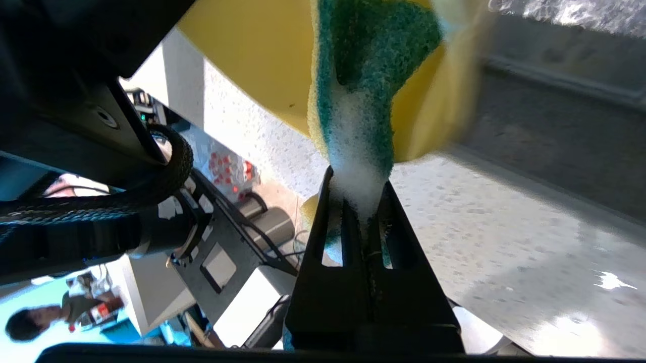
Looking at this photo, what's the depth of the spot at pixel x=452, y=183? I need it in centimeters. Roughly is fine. Maybe 19 cm.
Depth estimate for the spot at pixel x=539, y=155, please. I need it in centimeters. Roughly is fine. It's roughly 19 cm from the lens.
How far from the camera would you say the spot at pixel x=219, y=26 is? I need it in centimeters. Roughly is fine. 13 cm, roughly.
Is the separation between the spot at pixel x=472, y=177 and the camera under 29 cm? Yes
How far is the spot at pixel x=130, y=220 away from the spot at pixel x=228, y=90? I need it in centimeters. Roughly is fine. I'd say 23 cm.
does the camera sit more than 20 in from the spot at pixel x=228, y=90 No
